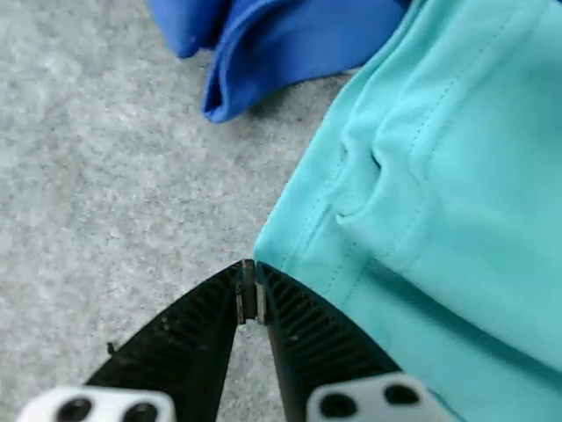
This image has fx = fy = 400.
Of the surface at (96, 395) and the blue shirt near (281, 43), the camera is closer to the surface at (96, 395).
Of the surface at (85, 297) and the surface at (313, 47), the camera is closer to the surface at (313, 47).
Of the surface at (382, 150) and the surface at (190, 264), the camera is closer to the surface at (382, 150).
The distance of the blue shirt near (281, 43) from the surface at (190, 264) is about 9.2cm.
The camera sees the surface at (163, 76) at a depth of 16.1cm.
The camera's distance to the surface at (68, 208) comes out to 16.8cm.
